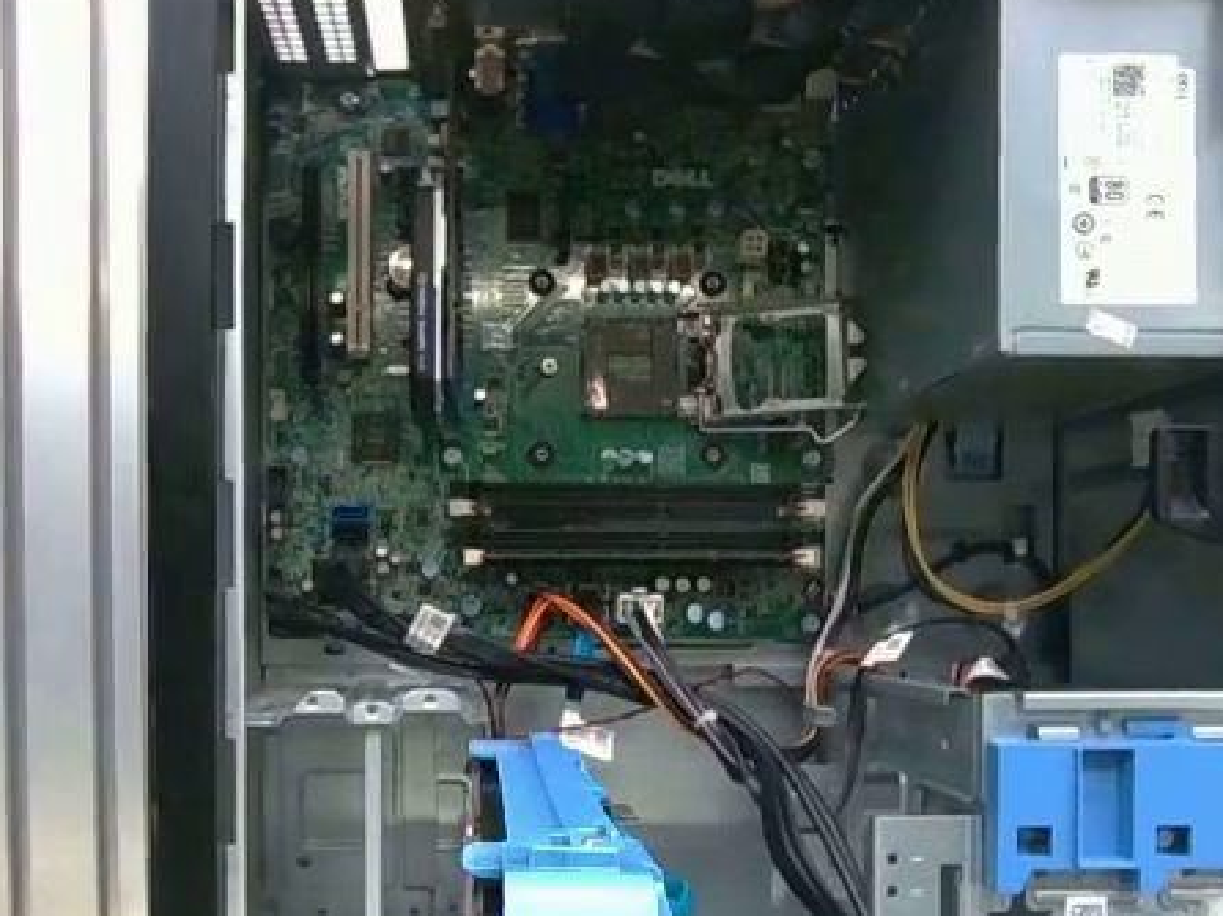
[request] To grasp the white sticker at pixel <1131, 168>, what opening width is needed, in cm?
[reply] Roughly 4.2cm.
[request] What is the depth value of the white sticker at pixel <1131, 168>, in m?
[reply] Roughly 0.335m.
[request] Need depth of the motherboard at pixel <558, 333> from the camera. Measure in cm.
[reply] Roughly 47.4cm.
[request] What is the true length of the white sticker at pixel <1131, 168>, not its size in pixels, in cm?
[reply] Roughly 7.7cm.
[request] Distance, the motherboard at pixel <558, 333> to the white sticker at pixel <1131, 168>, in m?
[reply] Roughly 0.220m.
